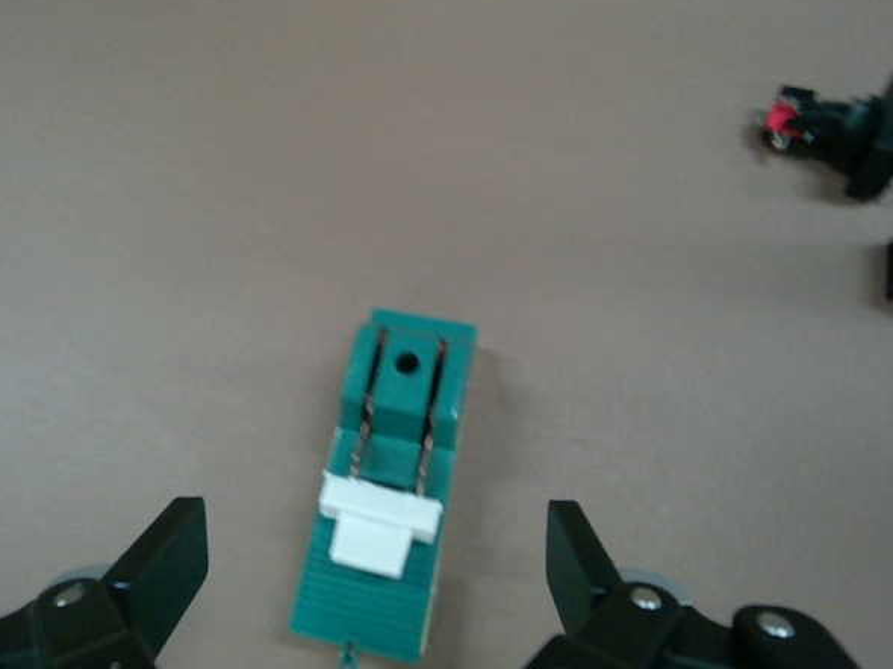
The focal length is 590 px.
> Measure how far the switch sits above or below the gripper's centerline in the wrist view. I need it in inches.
1.2 in up
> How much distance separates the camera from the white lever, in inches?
Approx. 7.3 in
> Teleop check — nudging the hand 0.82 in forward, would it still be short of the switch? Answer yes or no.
Yes
